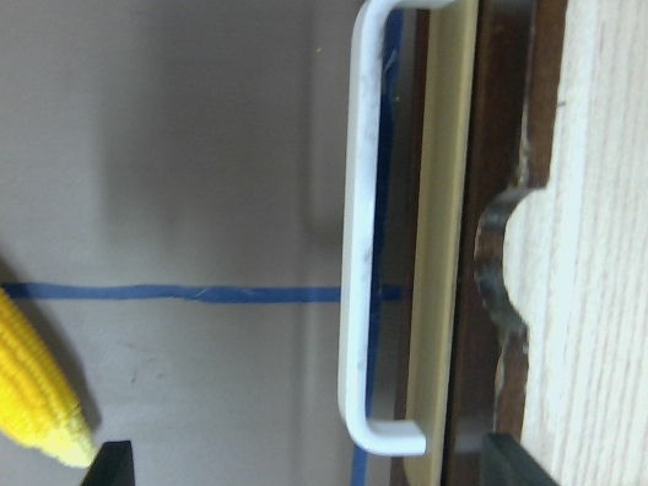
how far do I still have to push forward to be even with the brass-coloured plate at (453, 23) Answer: about 2.8 cm
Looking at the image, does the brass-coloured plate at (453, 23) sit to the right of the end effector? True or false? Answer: true
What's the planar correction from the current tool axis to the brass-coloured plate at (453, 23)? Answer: right by 4.7 cm, up by 12.3 cm
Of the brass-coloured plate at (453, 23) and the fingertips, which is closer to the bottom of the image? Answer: the fingertips
